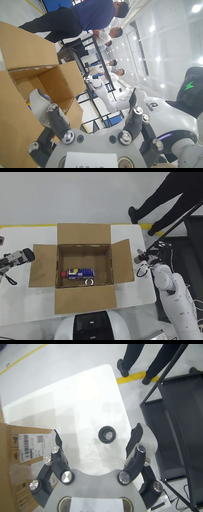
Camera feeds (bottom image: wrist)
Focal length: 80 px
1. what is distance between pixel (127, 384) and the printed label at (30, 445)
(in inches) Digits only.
42.5
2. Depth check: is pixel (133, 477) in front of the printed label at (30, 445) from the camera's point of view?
Yes
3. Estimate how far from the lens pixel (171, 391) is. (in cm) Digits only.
44.3
